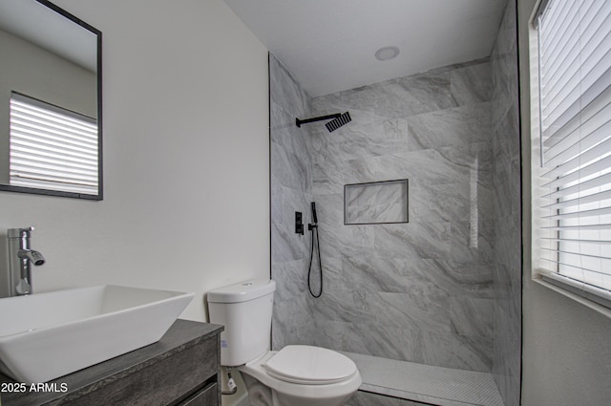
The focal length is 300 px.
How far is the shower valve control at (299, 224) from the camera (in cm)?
261.0
